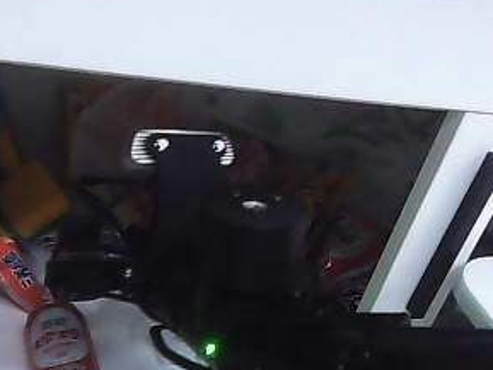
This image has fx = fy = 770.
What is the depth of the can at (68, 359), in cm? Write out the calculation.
Real size ≈ 5.9 cm
Edges: (30, 364), (95, 356)
Apparent size = √((95 - 30)² + (364 - 356)²) = 65 px
Depth = focal length · real size / apparent size = 770 · 5.9 / 65 = 69.9 cm
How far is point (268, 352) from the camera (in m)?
0.434
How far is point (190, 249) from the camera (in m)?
0.503
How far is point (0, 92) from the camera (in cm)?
94.5
